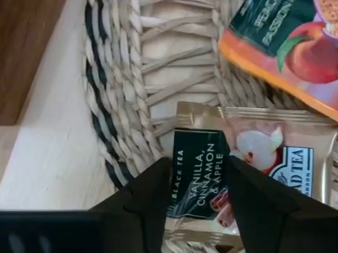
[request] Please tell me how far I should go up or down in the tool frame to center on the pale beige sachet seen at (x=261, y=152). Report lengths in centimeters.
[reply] 1.5 centimeters up.
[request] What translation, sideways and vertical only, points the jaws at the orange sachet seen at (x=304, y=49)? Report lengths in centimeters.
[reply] 4.1 centimeters to the right, then 5.4 centimeters up.
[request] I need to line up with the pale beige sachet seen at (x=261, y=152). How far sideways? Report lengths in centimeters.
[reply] 2.3 centimeters to the right.
